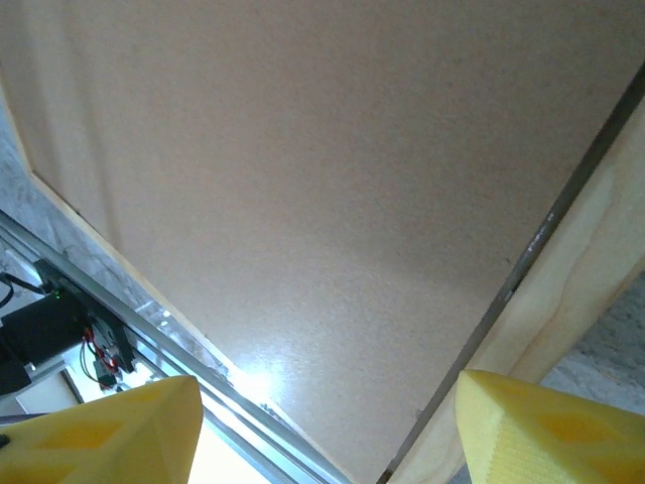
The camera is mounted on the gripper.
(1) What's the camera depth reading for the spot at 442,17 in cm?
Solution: The estimated depth of the spot at 442,17 from the camera is 8.0 cm.
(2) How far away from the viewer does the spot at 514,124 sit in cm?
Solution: The estimated depth of the spot at 514,124 from the camera is 7.9 cm.
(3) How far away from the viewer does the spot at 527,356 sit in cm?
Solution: The spot at 527,356 is at a depth of 9.7 cm.
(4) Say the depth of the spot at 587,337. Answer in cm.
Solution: From the lens, the spot at 587,337 is about 9.4 cm away.
